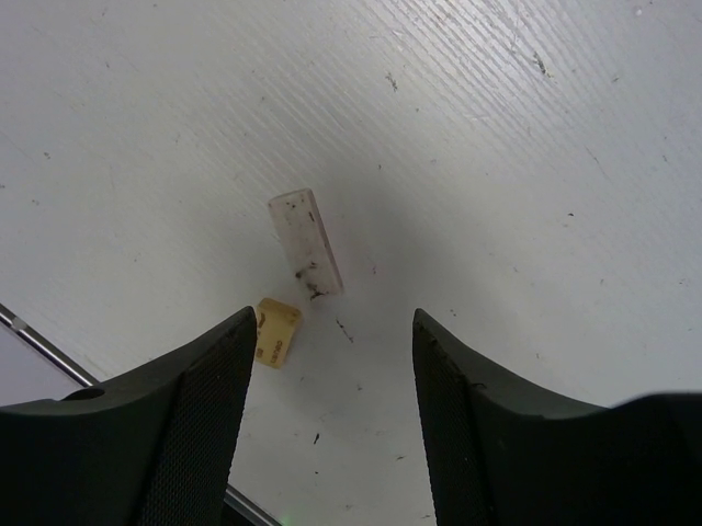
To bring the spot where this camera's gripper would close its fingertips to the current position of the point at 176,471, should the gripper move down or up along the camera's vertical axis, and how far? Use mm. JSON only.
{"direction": "down", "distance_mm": 22}

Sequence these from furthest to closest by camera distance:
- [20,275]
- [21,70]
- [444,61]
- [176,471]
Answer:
[20,275] → [21,70] → [444,61] → [176,471]

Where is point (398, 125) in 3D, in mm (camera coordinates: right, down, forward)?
(21, -65, 192)

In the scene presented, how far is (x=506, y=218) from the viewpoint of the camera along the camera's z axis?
0.660ft

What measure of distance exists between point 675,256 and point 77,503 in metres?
0.238

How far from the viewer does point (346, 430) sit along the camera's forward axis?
25.9 cm

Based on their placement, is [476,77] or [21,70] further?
[21,70]

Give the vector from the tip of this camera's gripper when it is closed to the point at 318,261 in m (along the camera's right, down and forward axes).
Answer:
(-0.010, -0.021, 0.060)

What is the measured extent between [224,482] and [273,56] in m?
0.168

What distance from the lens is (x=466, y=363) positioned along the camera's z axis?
95mm

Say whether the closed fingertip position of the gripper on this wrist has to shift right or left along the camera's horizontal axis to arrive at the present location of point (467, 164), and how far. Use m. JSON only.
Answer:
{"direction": "right", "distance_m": 0.059}

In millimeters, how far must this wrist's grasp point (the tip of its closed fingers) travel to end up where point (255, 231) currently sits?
89

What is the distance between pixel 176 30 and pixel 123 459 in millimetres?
189

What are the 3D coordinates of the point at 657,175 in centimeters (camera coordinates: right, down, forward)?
(13.4, -4.1, 18.6)

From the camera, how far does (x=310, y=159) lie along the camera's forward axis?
20.2cm

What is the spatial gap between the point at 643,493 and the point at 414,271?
181mm

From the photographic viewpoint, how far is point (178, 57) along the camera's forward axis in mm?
192

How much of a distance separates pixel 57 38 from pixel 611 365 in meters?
0.314

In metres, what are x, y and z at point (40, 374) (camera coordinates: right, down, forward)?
(-0.198, 0.067, 0.270)

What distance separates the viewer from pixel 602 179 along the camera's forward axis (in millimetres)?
190

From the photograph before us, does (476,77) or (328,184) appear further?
(328,184)

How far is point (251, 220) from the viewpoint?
217mm

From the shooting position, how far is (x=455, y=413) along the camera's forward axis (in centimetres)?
8.6

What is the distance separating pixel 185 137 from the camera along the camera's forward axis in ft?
0.674

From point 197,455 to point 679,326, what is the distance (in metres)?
0.228

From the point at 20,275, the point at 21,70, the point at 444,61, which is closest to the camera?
the point at 444,61

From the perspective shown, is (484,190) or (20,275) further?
(20,275)
